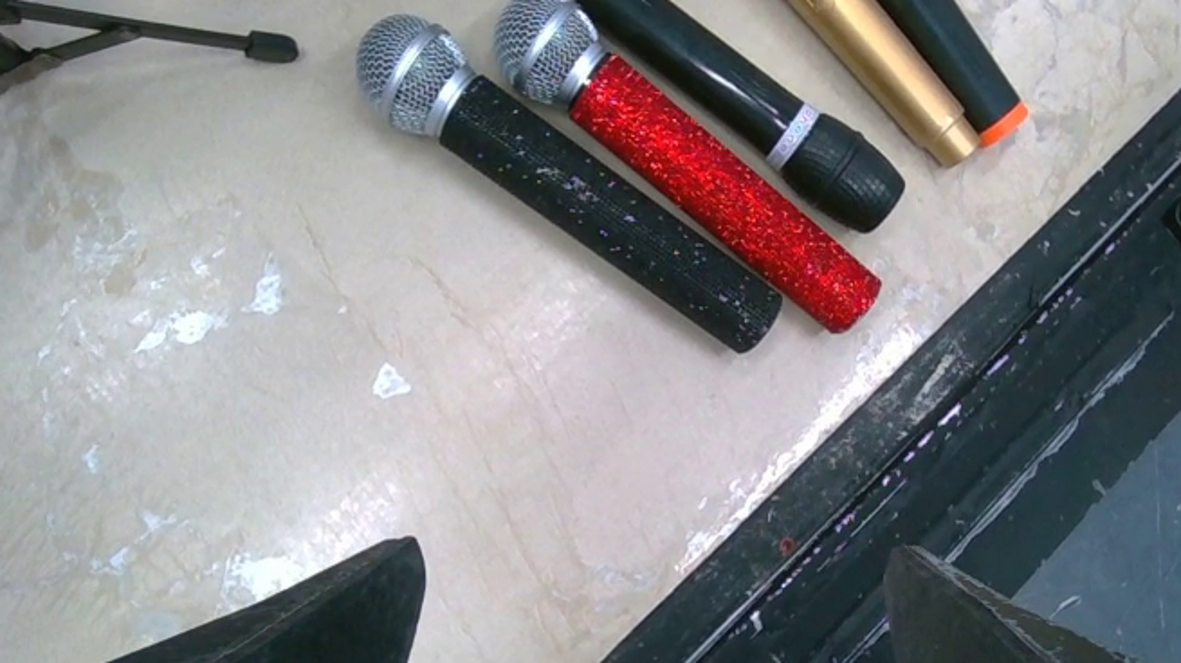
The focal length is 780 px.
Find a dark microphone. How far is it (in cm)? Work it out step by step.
Position in the image: (440, 101)
Edges: (364, 35), (754, 344)
Span in pixels = √((754 - 364)² + (344 - 35)²) = 498 px
True span ≈ 23.0 cm
Depth = focal length · true span / span in pixels = 780 · 23.0 / 498 = 36.0 cm
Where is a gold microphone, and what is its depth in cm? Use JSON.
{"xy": [853, 27], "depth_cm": 42.3}
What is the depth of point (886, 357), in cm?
45.7
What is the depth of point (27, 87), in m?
0.346
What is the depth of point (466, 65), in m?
0.358
